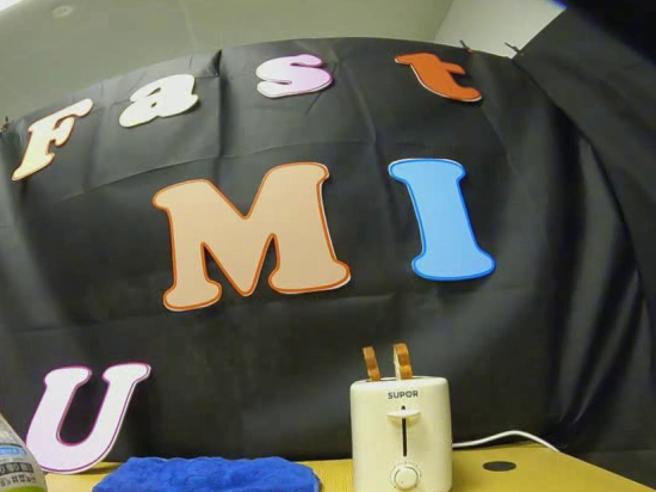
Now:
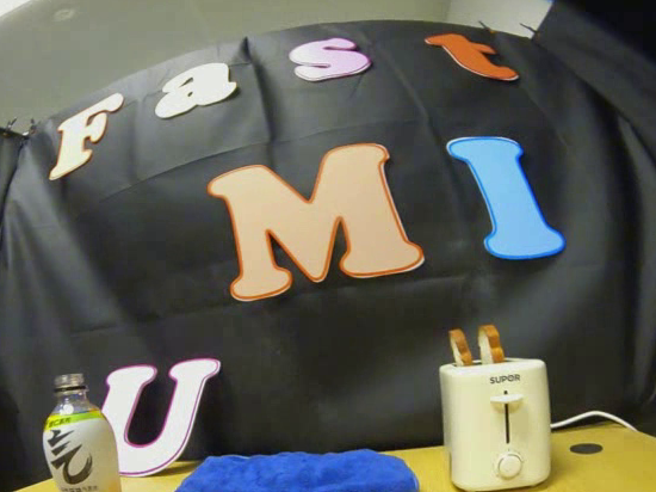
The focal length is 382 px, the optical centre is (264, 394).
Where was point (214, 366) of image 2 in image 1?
[144, 370]
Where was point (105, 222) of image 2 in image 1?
[56, 226]
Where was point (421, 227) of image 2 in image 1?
[353, 246]
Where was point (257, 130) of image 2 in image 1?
[208, 145]
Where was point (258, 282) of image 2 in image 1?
[189, 293]
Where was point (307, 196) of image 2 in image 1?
[244, 212]
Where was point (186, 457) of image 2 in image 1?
[113, 458]
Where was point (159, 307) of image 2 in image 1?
[98, 312]
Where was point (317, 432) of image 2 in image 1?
[238, 440]
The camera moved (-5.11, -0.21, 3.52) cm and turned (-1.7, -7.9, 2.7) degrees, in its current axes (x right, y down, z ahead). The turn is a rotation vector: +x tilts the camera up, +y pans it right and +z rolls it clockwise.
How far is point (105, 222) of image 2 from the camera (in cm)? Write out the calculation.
In image 1: (56, 226)
Lens distortion: too large to triangulate
Depth ≈ 92.5 cm
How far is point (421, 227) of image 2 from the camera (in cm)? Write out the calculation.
In image 1: (353, 246)
Lens distortion: too large to triangulate
Depth ≈ 65.6 cm
